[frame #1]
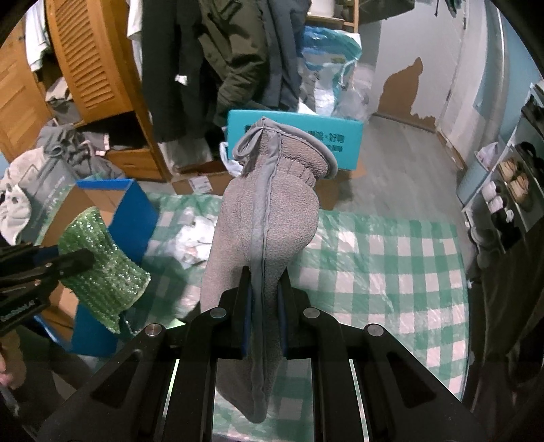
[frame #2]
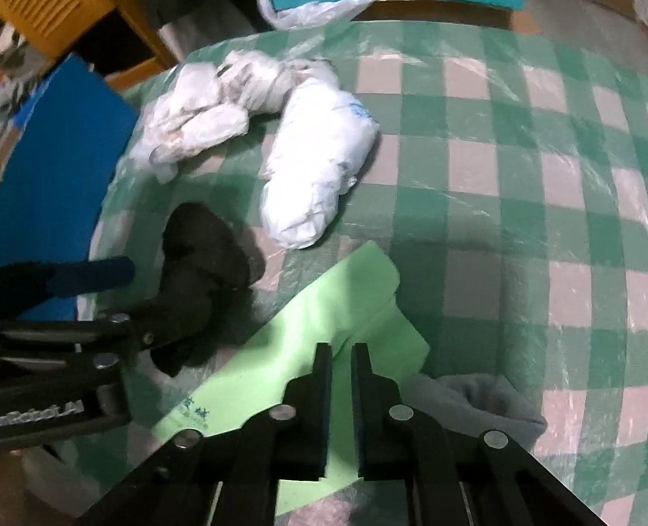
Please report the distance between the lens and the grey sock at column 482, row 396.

13.2 cm

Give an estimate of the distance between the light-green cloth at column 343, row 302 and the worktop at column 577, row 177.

17.4 cm

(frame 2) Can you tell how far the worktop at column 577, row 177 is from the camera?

14.5 cm

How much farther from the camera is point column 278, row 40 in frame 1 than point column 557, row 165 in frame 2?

19.9 cm

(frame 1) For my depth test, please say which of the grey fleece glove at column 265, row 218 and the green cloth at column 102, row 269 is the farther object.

the green cloth

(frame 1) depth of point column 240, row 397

10.0 cm

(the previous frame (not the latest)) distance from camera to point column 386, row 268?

31.3 cm

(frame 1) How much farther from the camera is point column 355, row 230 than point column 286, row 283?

24.5 cm

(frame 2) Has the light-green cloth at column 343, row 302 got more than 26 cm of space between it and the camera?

no

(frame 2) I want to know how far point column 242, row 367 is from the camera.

17.0 cm

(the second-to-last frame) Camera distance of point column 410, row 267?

30.5 cm

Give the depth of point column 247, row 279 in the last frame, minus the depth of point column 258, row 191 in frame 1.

6.8 cm

